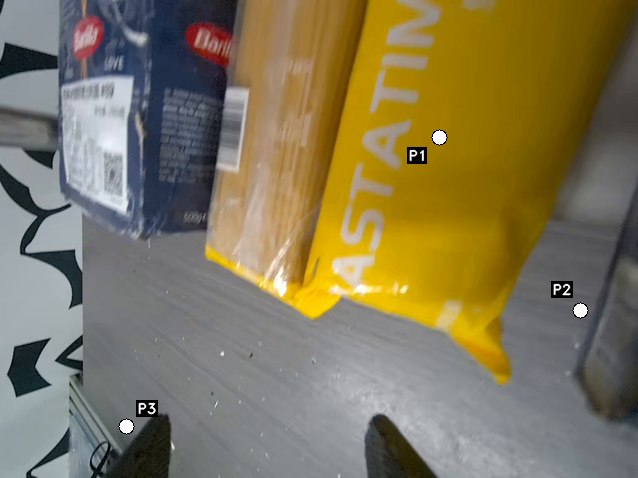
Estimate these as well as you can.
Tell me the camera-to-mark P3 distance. Approx. 51.4 cm
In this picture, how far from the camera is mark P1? Approx. 11.4 cm
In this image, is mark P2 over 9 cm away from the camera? Yes
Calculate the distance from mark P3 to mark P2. Approx. 59.7 cm
